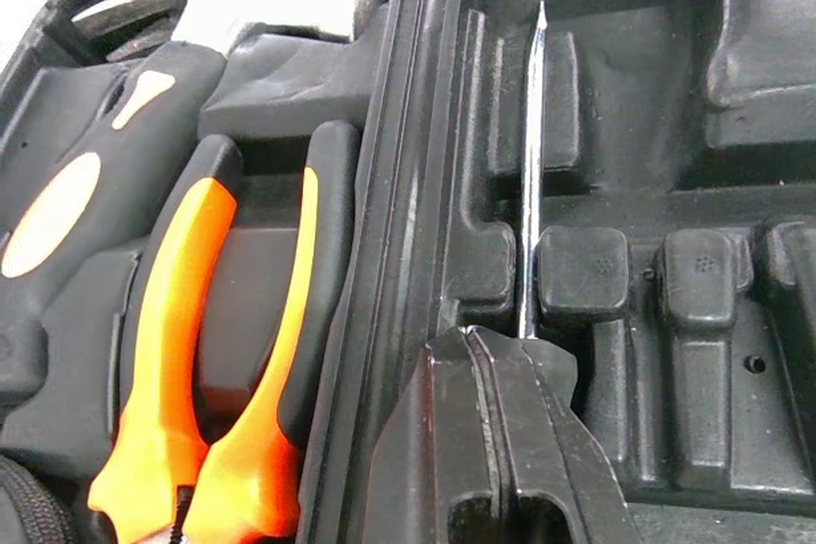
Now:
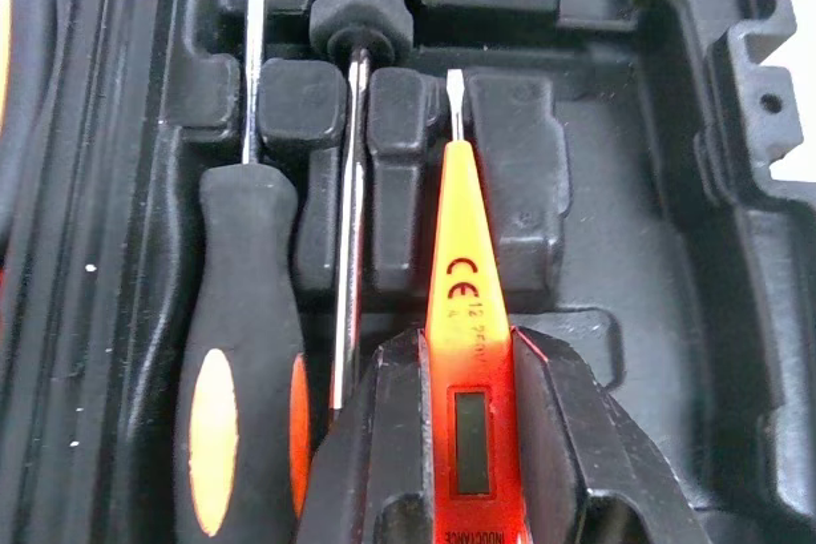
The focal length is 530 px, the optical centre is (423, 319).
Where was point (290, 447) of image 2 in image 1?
out of view
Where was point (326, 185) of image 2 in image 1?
[615, 362]
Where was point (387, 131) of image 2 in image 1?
[691, 302]
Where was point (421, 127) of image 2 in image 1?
[732, 296]
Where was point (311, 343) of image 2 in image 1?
hidden
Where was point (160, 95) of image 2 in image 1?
[441, 271]
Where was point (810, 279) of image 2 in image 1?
out of view
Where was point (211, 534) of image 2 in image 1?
out of view
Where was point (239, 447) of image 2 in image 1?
out of view
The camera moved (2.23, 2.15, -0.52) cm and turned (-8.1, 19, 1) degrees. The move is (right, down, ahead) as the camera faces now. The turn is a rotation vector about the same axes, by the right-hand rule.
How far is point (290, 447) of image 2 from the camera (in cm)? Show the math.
Match in image 1: out of view, so can't triangulate
Estimated depth ≈ 9.4 cm
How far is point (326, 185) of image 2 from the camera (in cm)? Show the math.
Match in image 1: (615, 362)
Lens distortion: small
Corrected for the turn = (615, 362) rotated by (8.1, -19, -1) degrees = (431, 284)
Parallax in x = 431 − 326 = 105 px
Pixels from centre = 431 − 423 = 8 px
Depth = (focal length × move right − pixels from centre × move ahead) ÷ parallax = (530 × 2.23 − 8 × (-0.52)) ÷ 105 = (1181.9 − (-4.16)) ÷ 105 = 1186.06 ÷ 105 = 11.3 cm
